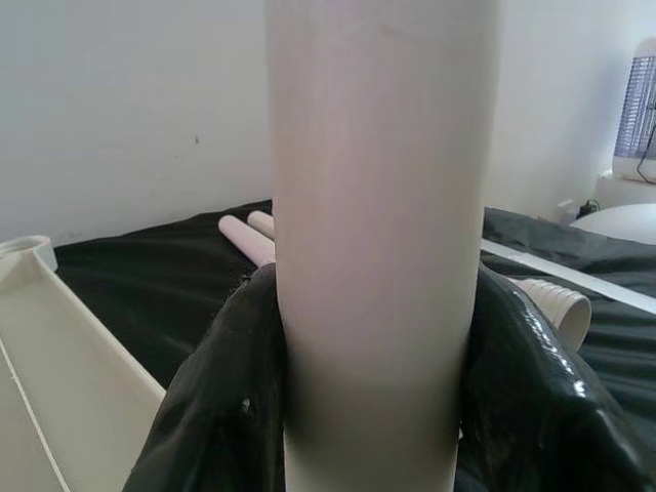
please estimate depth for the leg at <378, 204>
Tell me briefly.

The distance from the camera to the leg at <378, 204> is 5.8cm.

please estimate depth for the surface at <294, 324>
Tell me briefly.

The distance from the camera to the surface at <294, 324> is 6.7cm.

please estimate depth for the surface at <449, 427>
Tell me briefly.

The distance from the camera to the surface at <449, 427> is 7.1cm.

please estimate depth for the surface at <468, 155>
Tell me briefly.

The distance from the camera to the surface at <468, 155> is 6.0cm.

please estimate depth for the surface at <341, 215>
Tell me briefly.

The distance from the camera to the surface at <341, 215> is 5.9cm.

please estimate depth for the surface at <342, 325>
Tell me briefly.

The distance from the camera to the surface at <342, 325> is 6.2cm.

